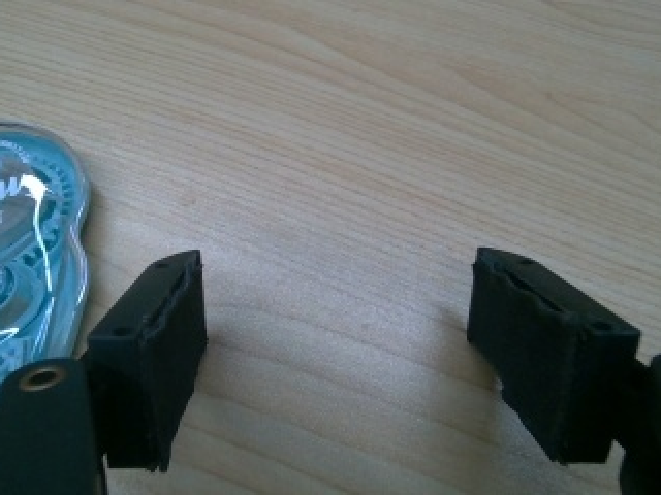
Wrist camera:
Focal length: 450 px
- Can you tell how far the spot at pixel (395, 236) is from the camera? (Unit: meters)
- 0.125 meters
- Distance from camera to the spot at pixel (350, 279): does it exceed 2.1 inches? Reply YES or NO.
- YES
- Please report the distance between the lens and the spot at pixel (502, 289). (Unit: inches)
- 3.3 inches
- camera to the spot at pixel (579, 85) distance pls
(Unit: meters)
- 0.160 meters
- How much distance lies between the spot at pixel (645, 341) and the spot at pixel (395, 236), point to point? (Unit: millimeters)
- 66 millimeters
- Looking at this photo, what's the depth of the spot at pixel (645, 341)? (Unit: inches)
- 4.5 inches
